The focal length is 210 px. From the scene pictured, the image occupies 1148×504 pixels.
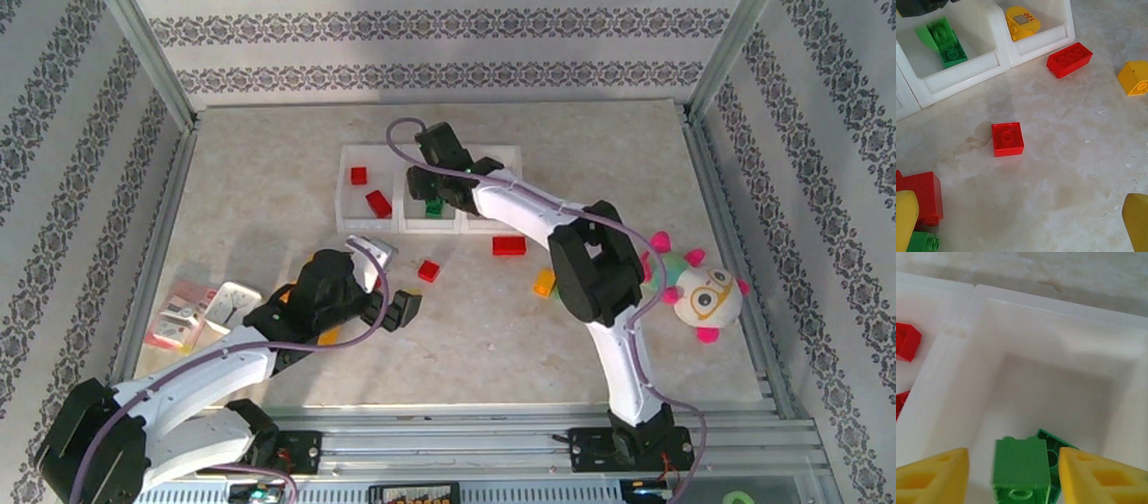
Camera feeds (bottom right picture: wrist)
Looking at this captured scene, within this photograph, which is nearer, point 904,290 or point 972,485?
point 904,290

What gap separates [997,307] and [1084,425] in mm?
115

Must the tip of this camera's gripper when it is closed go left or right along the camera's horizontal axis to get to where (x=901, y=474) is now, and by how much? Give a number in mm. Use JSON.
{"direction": "left", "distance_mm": 36}

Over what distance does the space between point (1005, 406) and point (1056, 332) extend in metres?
0.079

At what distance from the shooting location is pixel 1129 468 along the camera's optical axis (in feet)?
0.235

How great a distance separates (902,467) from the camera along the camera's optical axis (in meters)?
0.069

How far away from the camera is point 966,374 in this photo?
4.91 inches

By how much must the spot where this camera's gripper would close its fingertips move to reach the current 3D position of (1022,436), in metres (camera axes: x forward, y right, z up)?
(0.079, 0.004, -0.013)

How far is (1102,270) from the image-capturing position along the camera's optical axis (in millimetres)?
220

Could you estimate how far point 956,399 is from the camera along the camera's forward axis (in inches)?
4.76

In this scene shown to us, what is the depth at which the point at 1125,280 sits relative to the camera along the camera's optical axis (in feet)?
0.700

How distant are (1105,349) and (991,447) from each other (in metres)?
0.116

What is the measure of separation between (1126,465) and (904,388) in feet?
0.645

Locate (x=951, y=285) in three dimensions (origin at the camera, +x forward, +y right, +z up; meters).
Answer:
(0.132, -0.046, 0.060)

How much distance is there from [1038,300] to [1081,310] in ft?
0.082

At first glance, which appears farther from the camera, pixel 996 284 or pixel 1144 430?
pixel 996 284

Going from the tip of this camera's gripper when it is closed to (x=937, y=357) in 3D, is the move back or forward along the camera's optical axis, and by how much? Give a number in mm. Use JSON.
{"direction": "forward", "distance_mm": 23}

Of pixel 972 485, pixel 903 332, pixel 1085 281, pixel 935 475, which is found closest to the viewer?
pixel 935 475

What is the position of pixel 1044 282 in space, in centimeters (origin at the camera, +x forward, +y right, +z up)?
(22.1, 2.4, 10.1)

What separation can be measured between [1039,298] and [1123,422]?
10.2cm

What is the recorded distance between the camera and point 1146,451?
0.351ft

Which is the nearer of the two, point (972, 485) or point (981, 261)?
point (972, 485)

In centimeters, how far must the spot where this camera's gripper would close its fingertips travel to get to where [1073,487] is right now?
2.9

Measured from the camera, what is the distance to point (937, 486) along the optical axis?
0.059m

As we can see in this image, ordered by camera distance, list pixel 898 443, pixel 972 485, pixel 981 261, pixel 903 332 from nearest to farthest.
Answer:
pixel 898 443
pixel 972 485
pixel 903 332
pixel 981 261

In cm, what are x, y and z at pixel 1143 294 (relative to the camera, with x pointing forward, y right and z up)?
(20.7, 11.9, 8.2)

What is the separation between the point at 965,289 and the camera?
0.130m
